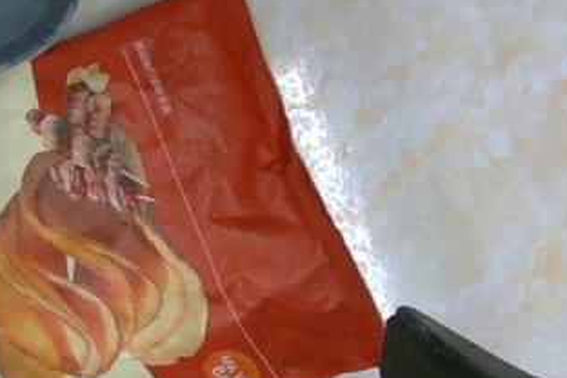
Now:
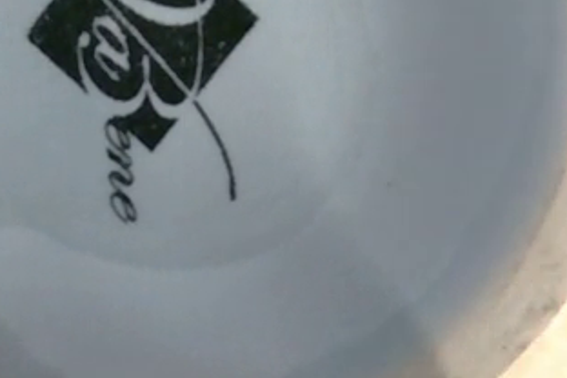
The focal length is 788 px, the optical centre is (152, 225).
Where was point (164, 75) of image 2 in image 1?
out of view
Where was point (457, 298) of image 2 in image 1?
out of view
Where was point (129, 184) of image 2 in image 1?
out of view
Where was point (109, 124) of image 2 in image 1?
out of view
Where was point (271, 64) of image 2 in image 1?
out of view
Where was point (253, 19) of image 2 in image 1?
out of view
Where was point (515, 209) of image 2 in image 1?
out of view
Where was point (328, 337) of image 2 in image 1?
out of view
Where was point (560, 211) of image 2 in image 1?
out of view
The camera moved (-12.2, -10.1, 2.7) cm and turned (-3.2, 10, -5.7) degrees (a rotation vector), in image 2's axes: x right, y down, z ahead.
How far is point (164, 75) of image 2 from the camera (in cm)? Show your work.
Same point in image 1: out of view, so can't triangulate
Depth by eye ≈ 7.3 cm
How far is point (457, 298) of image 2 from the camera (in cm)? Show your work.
Same point in image 1: out of view, so can't triangulate
Depth by eye ≈ 7.3 cm
